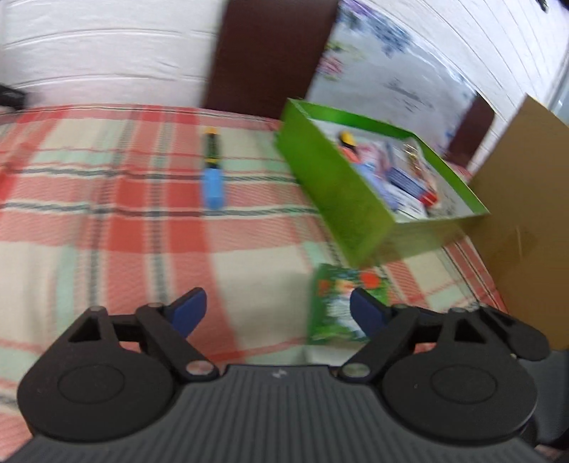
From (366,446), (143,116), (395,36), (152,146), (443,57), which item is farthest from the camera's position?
(443,57)

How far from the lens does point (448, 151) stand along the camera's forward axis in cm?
63.0

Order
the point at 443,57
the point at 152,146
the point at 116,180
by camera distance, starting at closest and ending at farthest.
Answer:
the point at 116,180 → the point at 152,146 → the point at 443,57

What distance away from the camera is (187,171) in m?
0.25

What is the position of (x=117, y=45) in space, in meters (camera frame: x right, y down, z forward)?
(-0.228, -0.262, 0.258)

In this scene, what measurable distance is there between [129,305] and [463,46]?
76.3 cm

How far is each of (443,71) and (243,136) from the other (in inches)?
18.71

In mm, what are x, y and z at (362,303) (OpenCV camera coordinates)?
(40, 35, 119)

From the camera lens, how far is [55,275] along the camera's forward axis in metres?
0.13

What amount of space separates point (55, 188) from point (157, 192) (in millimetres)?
102

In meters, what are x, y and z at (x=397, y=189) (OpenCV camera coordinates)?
(0.145, -0.049, 0.297)

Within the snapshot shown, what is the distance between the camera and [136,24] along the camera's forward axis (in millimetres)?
247

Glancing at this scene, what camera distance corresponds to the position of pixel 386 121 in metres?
0.49

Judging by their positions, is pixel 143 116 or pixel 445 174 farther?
pixel 445 174

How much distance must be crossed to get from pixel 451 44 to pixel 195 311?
684 millimetres

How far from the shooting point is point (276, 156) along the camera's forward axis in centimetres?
32.1

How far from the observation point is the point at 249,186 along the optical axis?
26.1 centimetres

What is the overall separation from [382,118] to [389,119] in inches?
0.86

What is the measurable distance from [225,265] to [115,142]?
19.4 cm

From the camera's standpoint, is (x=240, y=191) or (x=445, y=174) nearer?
(x=240, y=191)

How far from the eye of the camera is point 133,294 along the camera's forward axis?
0.496 feet

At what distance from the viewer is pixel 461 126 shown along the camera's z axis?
57.1cm

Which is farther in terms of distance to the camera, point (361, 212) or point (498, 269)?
point (498, 269)
